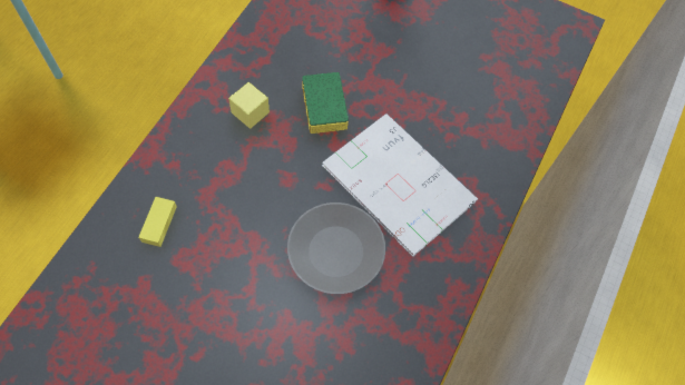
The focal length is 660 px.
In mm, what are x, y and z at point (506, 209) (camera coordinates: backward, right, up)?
(-1150, 285, -30)

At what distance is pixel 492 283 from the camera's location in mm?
1838

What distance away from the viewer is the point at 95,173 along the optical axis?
2.057m

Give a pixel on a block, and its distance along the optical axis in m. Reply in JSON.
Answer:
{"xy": [157, 221], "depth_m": 1.087}

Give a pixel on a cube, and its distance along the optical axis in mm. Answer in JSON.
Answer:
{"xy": [248, 105], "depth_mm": 1162}

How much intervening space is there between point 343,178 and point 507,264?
738 millimetres

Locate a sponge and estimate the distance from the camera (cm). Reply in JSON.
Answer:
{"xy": [324, 102], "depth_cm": 119.1}

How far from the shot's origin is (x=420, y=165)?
116.8 centimetres

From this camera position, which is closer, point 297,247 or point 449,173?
point 297,247

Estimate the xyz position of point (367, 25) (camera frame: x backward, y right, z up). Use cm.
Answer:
(-131.6, 4.9, 33.0)

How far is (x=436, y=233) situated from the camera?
1111 millimetres

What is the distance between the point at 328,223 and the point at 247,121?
238mm

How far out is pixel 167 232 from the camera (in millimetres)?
1102

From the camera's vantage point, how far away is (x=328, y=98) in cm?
119.6

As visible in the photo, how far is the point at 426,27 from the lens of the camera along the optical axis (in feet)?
4.333

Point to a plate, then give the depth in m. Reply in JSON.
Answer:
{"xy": [336, 248], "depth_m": 1.098}

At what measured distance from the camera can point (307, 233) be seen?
1.102 metres

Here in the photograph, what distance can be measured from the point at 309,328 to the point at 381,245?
0.589 ft

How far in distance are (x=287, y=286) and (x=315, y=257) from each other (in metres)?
0.066
